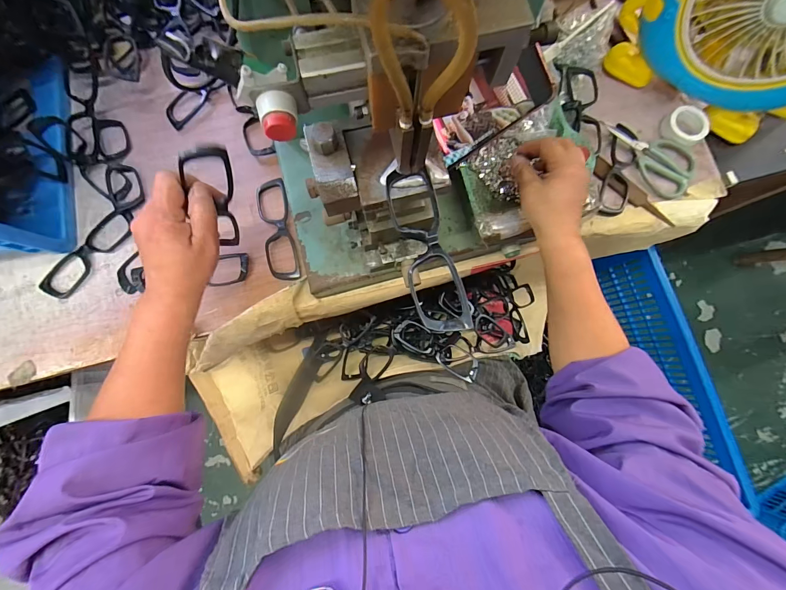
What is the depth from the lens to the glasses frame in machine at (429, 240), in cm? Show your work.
Edge pixels: (394, 169), (445, 333)
Real size across the view ≈ 13.2 cm
Apparent size = √((445 - 394)² + (333 - 169)²) = 172 px
Focal length ≈ 350 px
Distance from the camera = focal length · real size / apparent size = 350 · 13.2 / 172 = 26.9 cm
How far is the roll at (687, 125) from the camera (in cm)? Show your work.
Edge pixels: (659, 125), (710, 125)
Real size across the view ≈ 7.0 cm
Apparent size = 710 - 659 = 51 px
Distance from the camera = focal length · real size / apparent size = 350 · 7.0 / 51 = 48.0 cm
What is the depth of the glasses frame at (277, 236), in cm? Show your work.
Edge pixels: (268, 181), (287, 281)
Real size across the view ≈ 13.5 cm
Apparent size = √((287 - 268)² + (281 - 181)²) = 102 px
Distance from the camera = focal length · real size / apparent size = 350 · 13.5 / 102 = 46.3 cm
